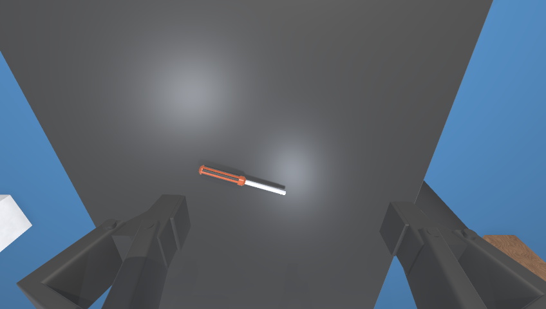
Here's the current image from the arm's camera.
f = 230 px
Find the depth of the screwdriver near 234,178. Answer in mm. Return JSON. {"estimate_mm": 330}
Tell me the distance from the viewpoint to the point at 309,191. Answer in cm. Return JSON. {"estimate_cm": 35.6}
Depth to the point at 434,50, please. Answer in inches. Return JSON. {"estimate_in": 10.1}
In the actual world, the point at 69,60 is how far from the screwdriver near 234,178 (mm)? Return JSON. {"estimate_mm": 239}
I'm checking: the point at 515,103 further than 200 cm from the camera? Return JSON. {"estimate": false}
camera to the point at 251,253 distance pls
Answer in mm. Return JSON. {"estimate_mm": 431}
